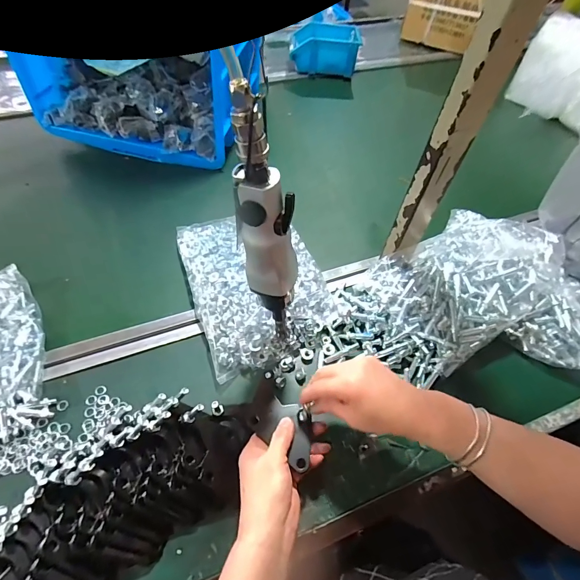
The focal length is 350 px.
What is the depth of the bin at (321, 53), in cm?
92.9
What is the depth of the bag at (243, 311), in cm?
52.3
